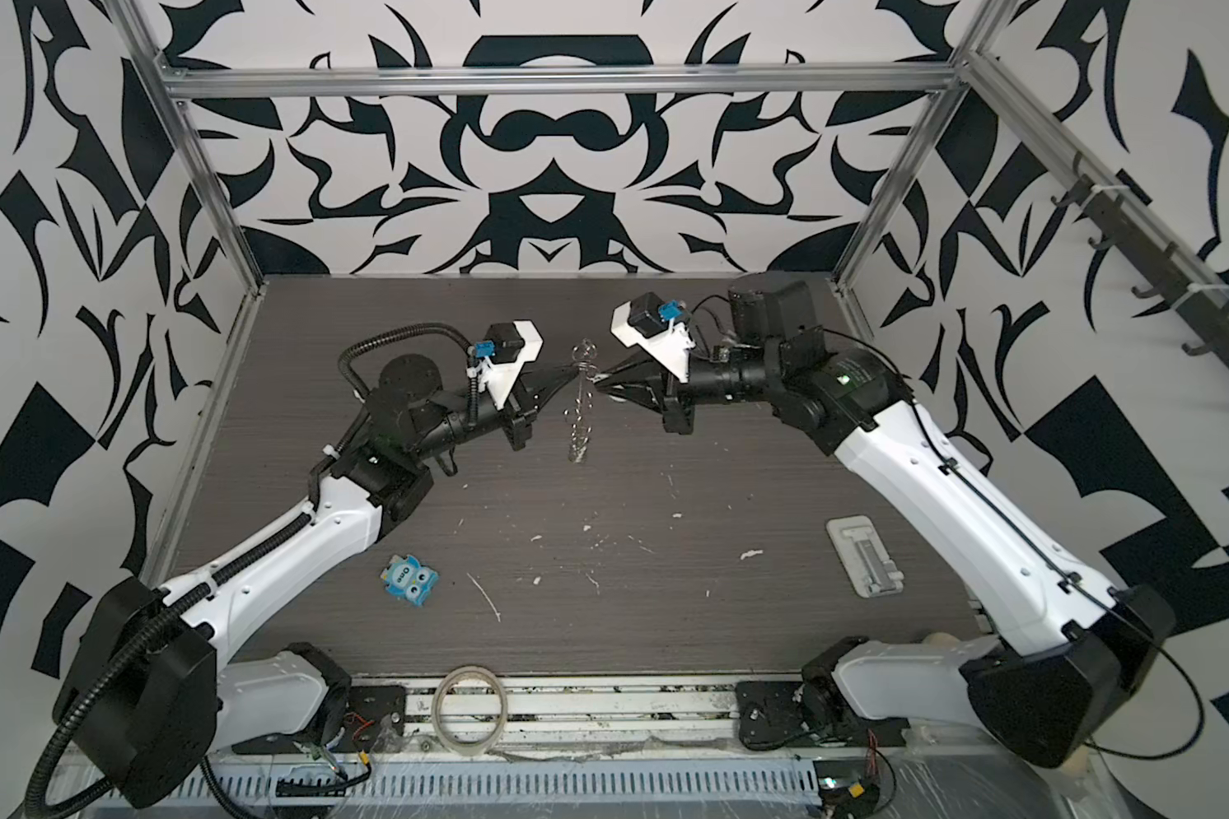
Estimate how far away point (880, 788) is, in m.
0.72
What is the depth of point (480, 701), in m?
0.77
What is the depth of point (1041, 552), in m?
0.43
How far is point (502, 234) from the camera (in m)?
1.21
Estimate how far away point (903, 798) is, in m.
0.71
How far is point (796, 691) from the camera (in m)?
0.77
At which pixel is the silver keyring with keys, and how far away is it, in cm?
(613, 465), 97.3 cm
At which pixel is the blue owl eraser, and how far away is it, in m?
(407, 577), 0.850 m
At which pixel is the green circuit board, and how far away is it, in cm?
(848, 790), 71.7 cm
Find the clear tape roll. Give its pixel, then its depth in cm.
(446, 738), 73.2 cm
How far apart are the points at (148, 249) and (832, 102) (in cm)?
109.5
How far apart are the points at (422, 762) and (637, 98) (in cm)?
96.7
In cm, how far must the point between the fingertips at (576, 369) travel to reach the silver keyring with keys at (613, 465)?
33.0
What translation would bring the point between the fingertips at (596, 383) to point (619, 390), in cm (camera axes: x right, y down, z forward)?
2.3, 0.6, -0.9
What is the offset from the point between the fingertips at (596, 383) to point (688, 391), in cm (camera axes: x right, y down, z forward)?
8.1, 0.2, -7.0
